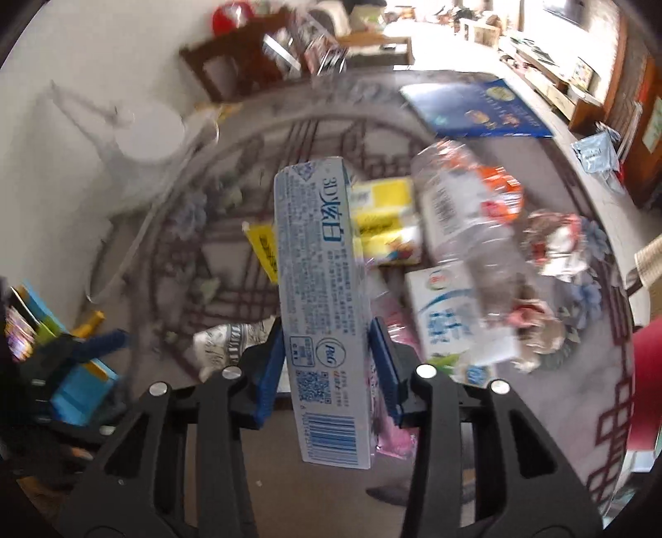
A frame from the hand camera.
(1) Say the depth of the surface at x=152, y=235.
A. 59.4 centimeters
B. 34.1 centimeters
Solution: B
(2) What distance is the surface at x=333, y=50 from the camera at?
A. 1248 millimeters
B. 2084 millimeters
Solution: A
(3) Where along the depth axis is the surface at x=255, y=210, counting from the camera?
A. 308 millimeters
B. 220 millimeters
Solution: A
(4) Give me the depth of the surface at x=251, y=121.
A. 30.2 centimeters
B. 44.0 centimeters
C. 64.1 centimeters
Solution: B
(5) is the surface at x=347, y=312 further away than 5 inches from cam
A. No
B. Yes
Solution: A
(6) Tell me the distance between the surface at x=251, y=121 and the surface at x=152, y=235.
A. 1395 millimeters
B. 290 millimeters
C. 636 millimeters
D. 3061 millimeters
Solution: B
